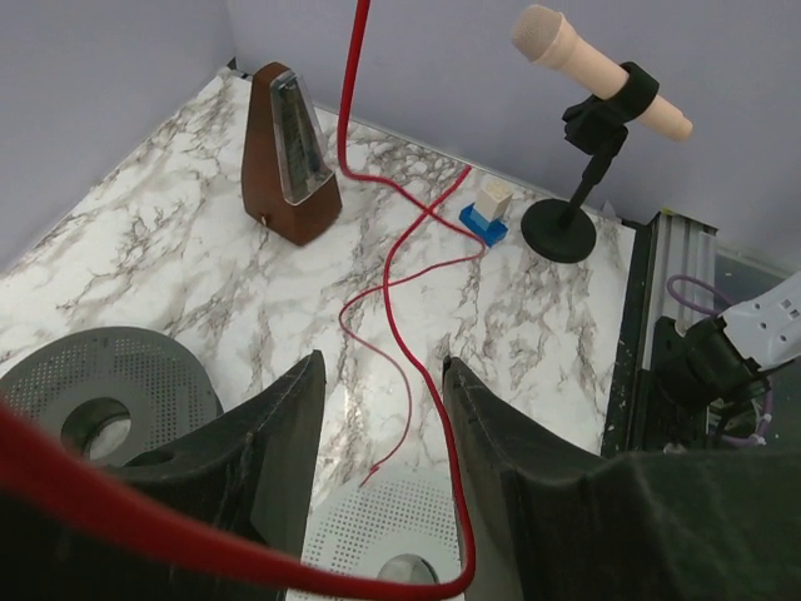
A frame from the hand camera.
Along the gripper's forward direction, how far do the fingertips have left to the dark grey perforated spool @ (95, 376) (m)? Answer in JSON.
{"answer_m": 0.156}
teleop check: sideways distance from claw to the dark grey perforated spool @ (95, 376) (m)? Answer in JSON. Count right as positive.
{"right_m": -0.276}
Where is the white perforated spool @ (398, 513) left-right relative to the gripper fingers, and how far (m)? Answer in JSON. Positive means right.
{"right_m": 0.002}
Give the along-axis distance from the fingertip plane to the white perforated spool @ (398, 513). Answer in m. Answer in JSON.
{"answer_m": 0.053}
